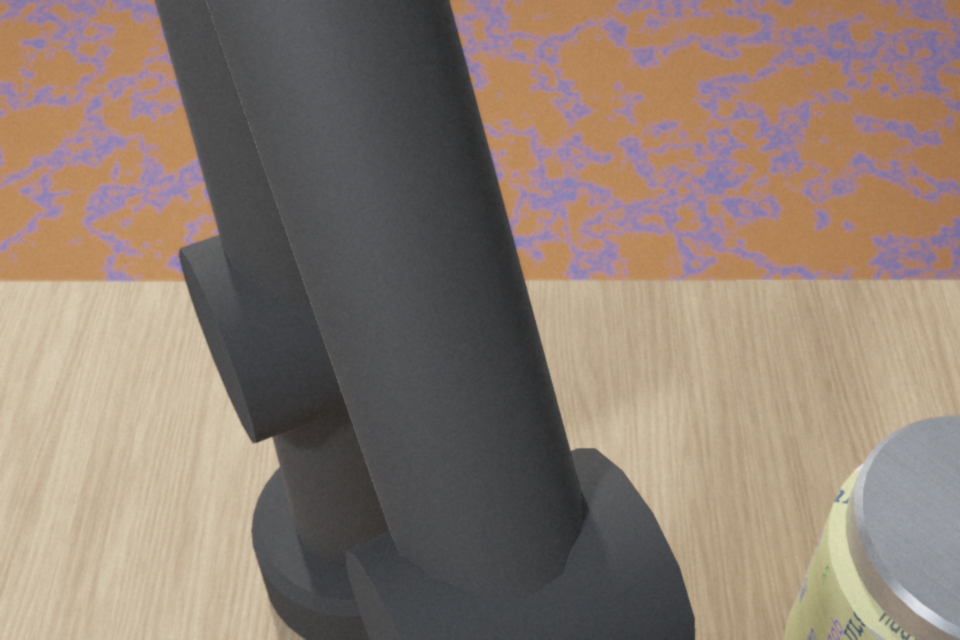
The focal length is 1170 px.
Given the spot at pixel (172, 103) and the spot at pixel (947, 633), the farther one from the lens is the spot at pixel (172, 103).
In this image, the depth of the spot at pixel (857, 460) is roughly 45.9 centimetres.
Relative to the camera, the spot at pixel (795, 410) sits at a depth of 47.5 centimetres.
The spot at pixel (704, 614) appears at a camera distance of 41.7 centimetres.
